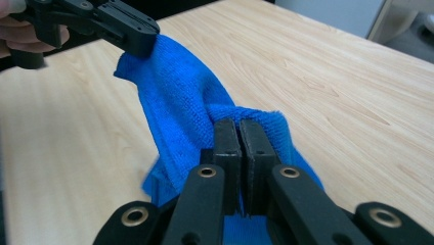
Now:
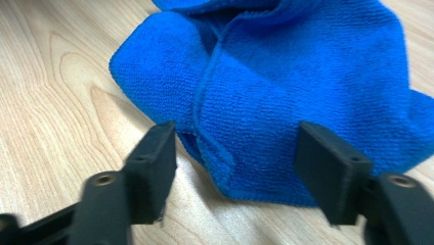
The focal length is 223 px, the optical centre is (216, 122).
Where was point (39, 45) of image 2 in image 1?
[109, 143]
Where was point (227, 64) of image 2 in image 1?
hidden
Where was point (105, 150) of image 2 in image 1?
hidden
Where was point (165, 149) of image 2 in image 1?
on the gripper
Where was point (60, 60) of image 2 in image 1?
[121, 153]
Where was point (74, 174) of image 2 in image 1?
hidden
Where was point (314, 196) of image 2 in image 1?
on the gripper
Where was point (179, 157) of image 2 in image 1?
hidden
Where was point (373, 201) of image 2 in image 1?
on the gripper
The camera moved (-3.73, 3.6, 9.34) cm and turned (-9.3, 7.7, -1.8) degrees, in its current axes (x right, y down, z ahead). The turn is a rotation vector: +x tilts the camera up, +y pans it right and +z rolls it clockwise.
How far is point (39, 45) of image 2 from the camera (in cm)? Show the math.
Same point in image 1: (109, 143)
Lens distortion: small
Without the rotation = (109, 143) rotated by (9.3, -7.7, 1.8) degrees = (69, 103)
Disparity in y = 103 - 45 = 58 px
Pixels from centre = 103 - 122 = -19 px
Depth = (focal length * move down - pixels from centre * move ahead) / disparity = (223 * 3.6 - (-19) * 9.34) / 58 = (802.8 - (-177.46)) / 58 = 980.26 / 58 = 16.9 cm
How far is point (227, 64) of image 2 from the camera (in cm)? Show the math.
Same point in image 1: hidden, so can't triangulate
Depth ≈ 11.0 cm
